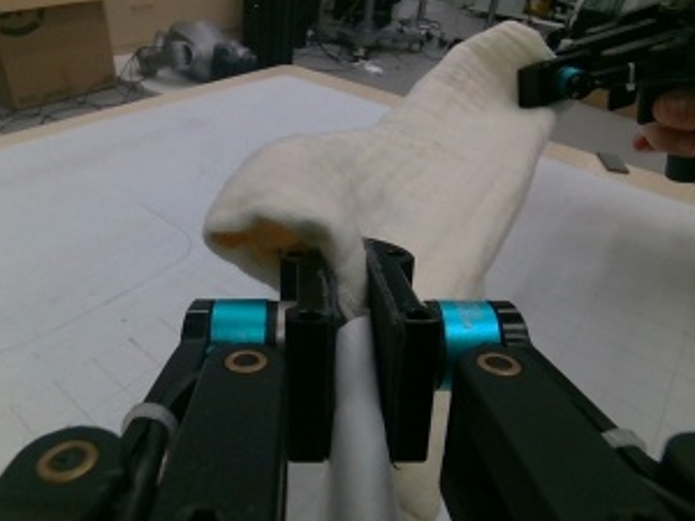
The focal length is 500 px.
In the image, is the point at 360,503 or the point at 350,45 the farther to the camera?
the point at 350,45

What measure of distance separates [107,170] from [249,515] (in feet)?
1.260

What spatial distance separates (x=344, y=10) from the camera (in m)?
3.740

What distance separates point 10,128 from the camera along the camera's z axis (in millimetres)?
1860

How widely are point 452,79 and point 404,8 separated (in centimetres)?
435.2

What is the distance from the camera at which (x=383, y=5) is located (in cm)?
375.4

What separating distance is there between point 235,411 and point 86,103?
98.22 inches

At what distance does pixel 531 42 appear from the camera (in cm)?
29.4

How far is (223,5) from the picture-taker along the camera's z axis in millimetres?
3064

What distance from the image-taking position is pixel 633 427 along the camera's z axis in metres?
0.246

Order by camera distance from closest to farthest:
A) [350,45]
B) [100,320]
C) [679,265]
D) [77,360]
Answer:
[77,360] → [100,320] → [679,265] → [350,45]

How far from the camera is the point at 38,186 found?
344 millimetres

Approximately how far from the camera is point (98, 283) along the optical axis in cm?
26.9

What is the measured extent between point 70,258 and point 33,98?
2.232 metres

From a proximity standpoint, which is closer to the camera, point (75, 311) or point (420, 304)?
point (420, 304)

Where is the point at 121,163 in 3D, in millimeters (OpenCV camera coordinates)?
(-183, -79, 388)

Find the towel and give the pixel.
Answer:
[404,179]

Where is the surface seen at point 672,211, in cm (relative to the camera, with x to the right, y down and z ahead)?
(26.4, -4.0, 44.0)
